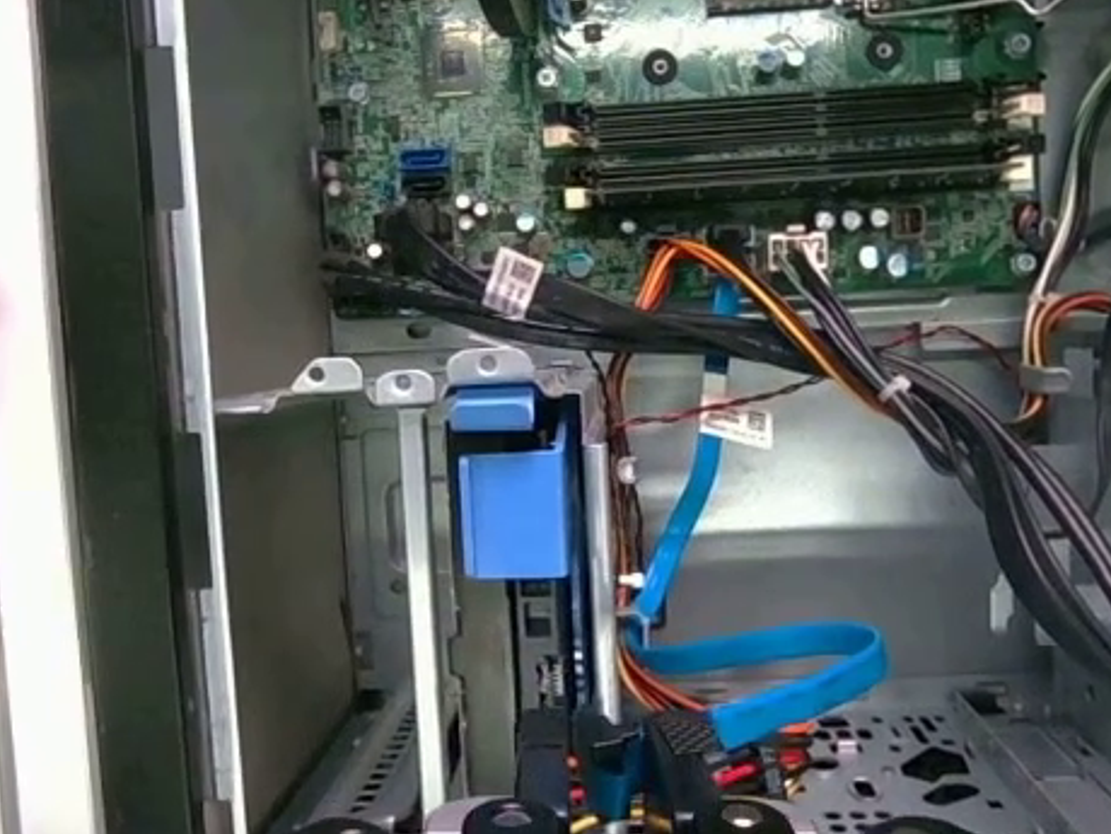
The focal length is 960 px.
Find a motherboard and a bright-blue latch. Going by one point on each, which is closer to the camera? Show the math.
Motherboard: at (597, 42), depth ~ 32.9 cm
Bright-blue latch: at (513, 489), depth ~ 19.8 cm
Depths: 19.8 < 32.9
Closer: bright-blue latch
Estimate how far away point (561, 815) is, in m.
0.121
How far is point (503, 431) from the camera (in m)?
0.203
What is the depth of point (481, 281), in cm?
27.1
